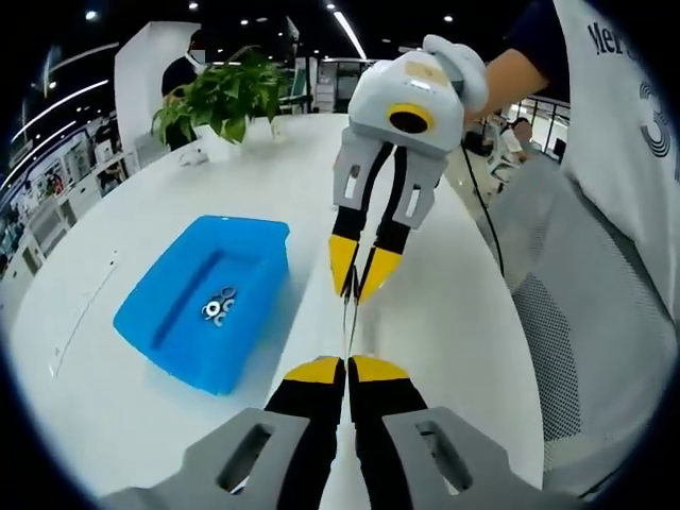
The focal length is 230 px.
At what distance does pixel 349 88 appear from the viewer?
4.922 metres

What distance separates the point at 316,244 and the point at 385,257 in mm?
132

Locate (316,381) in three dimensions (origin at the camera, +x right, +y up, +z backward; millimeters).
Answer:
(-11, -51, -81)

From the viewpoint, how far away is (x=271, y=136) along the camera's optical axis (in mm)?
785

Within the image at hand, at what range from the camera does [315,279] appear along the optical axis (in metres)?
0.233

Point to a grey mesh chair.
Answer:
[574, 351]

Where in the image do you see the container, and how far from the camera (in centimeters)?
(181, 356), 14.9 centimeters

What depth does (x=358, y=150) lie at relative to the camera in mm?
156

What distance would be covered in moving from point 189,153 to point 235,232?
58.0cm

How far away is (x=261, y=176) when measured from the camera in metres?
0.445

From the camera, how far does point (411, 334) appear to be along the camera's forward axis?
0.614 feet

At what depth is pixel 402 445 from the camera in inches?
1.61

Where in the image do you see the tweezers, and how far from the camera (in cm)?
(349, 319), 19.8 cm

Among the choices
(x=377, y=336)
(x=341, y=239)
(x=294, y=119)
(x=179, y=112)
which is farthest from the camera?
(x=294, y=119)

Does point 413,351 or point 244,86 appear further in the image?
point 244,86

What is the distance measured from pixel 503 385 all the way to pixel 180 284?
0.340 m

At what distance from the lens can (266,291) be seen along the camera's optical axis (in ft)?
0.623

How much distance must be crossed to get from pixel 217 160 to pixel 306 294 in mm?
588

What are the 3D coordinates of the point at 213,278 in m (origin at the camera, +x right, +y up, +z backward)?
(-0.147, -0.025, -0.222)

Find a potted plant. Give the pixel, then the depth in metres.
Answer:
(223,96), 0.382 metres

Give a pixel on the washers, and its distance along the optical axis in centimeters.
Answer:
(218, 308), 18.6 centimeters

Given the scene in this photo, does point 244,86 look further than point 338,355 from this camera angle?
Yes
